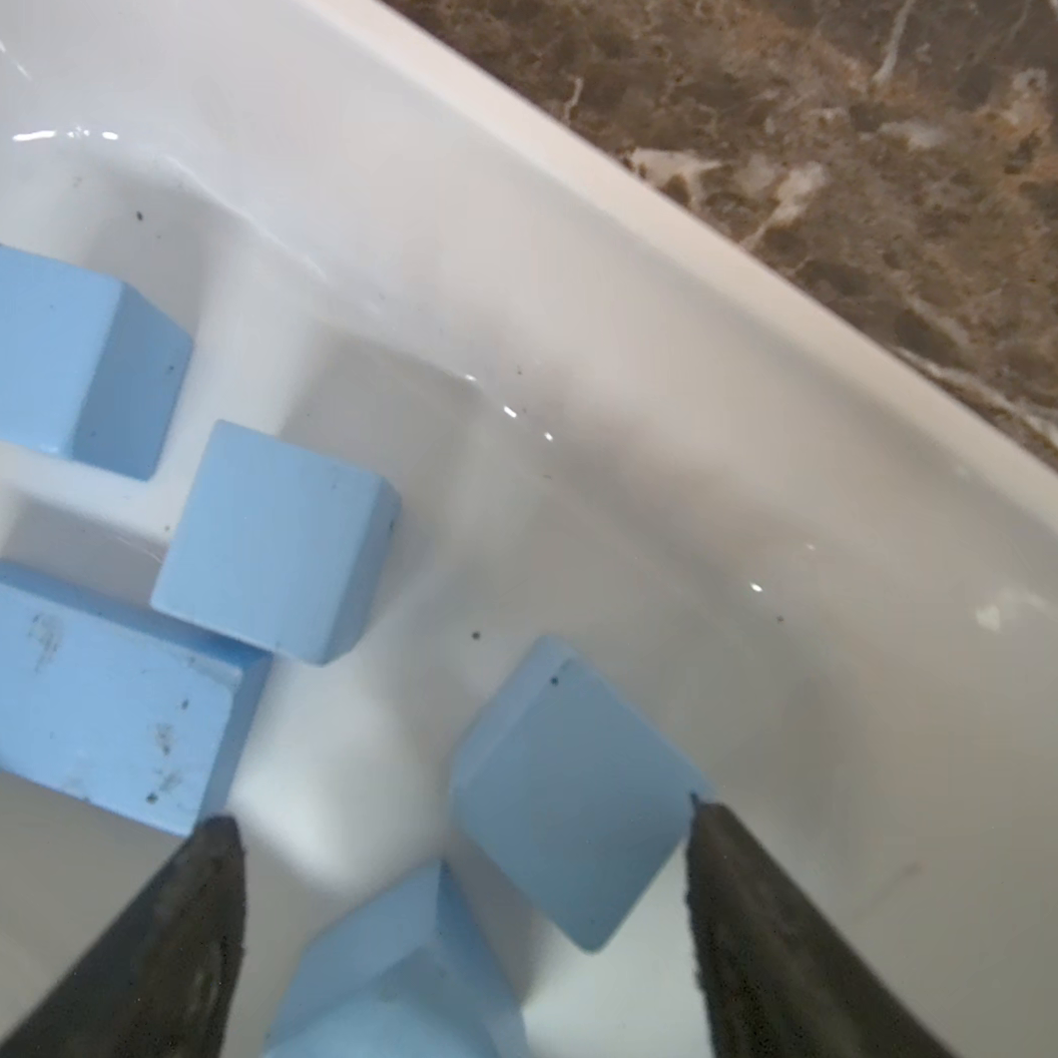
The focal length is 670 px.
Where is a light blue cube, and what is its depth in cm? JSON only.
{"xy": [56, 360], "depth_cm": 11.3}
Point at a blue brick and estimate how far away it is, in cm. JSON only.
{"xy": [397, 995], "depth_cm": 9.9}
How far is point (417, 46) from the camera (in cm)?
8.3
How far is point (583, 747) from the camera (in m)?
0.105
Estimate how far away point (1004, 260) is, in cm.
14.8
